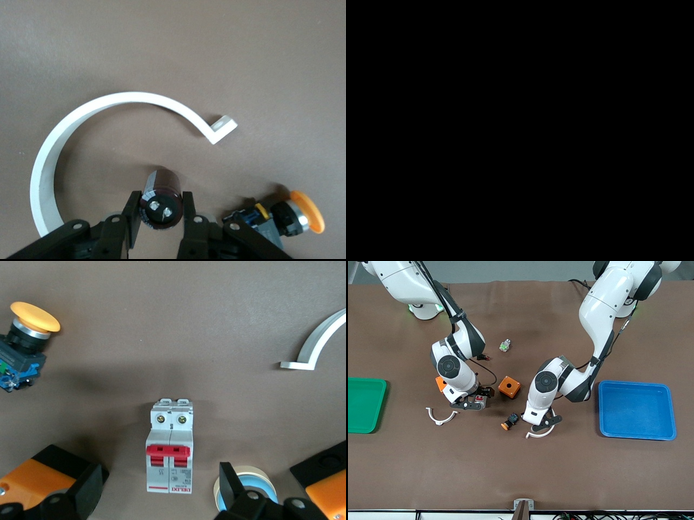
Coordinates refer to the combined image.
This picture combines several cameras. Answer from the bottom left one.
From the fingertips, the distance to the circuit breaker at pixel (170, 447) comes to 24 millimeters.
